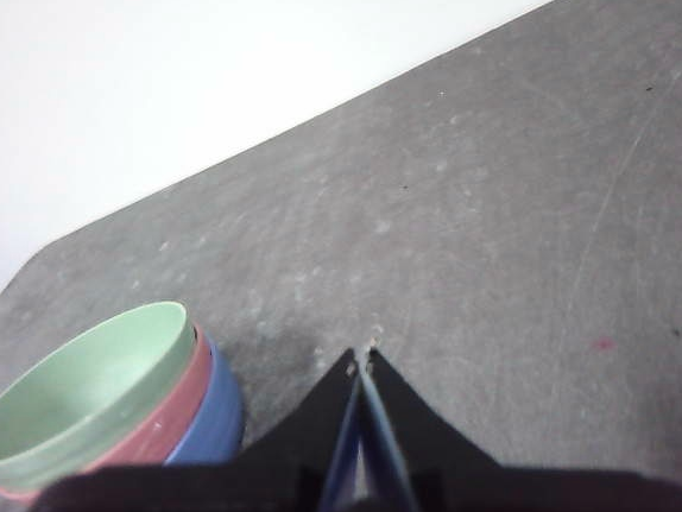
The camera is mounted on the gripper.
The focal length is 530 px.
the spot at (272, 88) farther than the spot at (320, 452) by - 0.74 m
the spot at (398, 365) z distance from camera - 0.38 m
the spot at (531, 70) depth (from camera) - 0.58 m
distance camera to the spot at (174, 446) - 0.32 m
farther of the spot at (241, 479) and the spot at (50, 468) - The spot at (50, 468)
